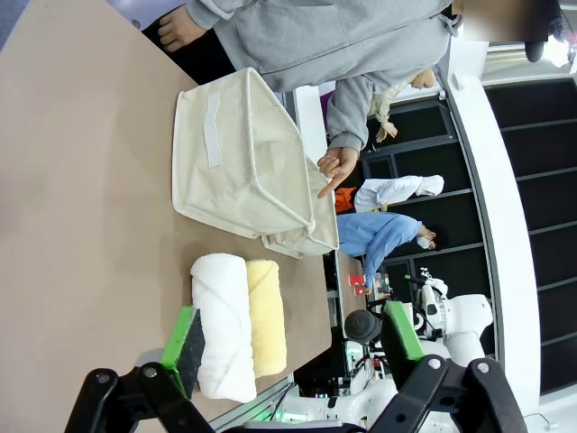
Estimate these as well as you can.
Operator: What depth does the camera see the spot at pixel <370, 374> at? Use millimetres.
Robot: 2453 millimetres
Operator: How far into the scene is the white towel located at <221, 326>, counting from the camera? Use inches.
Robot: 16.6 inches
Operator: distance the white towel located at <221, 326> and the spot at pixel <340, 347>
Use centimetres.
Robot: 167.5 centimetres
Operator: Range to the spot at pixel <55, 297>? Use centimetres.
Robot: 25.1 centimetres
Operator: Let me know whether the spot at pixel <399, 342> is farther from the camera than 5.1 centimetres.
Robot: yes
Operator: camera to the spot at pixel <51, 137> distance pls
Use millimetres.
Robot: 269 millimetres
